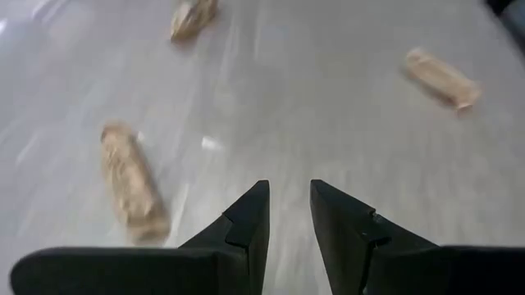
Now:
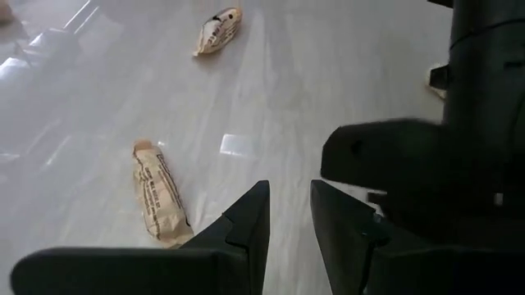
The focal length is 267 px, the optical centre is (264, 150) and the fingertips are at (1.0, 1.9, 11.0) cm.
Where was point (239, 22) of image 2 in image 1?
[216, 3]
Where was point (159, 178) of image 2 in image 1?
[129, 163]
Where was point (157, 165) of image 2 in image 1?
[127, 151]
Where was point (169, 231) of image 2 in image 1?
[141, 217]
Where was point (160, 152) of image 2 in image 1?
[131, 137]
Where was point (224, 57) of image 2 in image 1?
[201, 40]
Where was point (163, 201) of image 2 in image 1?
[133, 187]
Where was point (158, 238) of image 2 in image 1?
[129, 225]
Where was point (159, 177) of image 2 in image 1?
[129, 162]
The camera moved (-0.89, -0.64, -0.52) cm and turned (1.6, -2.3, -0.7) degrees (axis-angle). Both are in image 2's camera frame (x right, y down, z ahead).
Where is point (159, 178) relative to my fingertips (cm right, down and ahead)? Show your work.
Same point in image 1: (129, 163)
Lens distortion: small
With the camera's turn undone = (129, 163) rotated by (-1.6, 2.3, 0.7) degrees = (142, 169)
Disparity in x = 142 - 159 = -17 px
Pixels from centre = 142 - 264 = -122 px
Depth = (focal length · move right - pixels from centre · move ahead) / disparity = (267 · (-0.89) - (-122) · (-0.52)) / (-17) = (-237.63 - 63.44) / (-17) = -301.07 / (-17) = 17.7 cm
Right of the camera = (x - centre x) · depth / focal length = (159 - 264) · 17.7 / 267 = -7.0 cm
Down from the camera = (y - centre y) · depth / focal length = (178 - 150) · 17.7 / 267 = 1.9 cm
Offset = (right, down, depth) - fingertips = (-7.0, 1.9, 17.7) - (1.0, 1.9, 11.0) = (-8.0, 0.0, 6.7) cm
Between the fingers? no
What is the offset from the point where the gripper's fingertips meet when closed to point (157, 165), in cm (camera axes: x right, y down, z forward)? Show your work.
Same point in image 1: (127, 151)
Lens distortion: small
With the camera's turn undone = (127, 151) rotated by (-1.6, 2.3, 0.7) degrees = (140, 157)
Disparity in x = 140 - 157 = -17 px
Pixels from centre = 140 - 264 = -124 px
Depth = (focal length · move right - pixels from centre · move ahead) / disparity = (267 · (-0.89) - (-124) · (-0.52)) / (-17) = (-237.63 - 64.48) / (-17) = -302.11 / (-17) = 17.8 cm
Right of the camera = (x - centre x) · depth / focal length = (157 - 264) · 17.8 / 267 = -7.1 cm
Down from the camera = (y - centre y) · depth / focal length = (165 - 150) · 17.8 / 267 = 1.0 cm
Offset = (right, down, depth) - fingertips = (-7.1, 1.0, 17.8) - (1.0, 1.9, 11.0) = (-8.1, -0.9, 6.8) cm
Between the fingers? no
